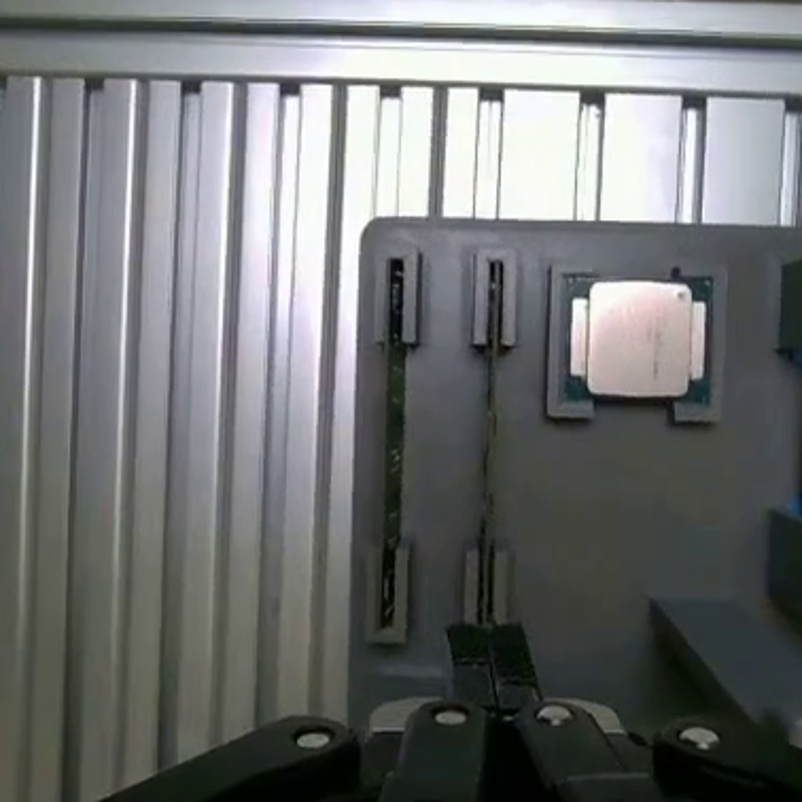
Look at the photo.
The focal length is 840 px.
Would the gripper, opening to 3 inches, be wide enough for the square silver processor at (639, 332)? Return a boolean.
true
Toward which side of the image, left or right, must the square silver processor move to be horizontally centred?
left
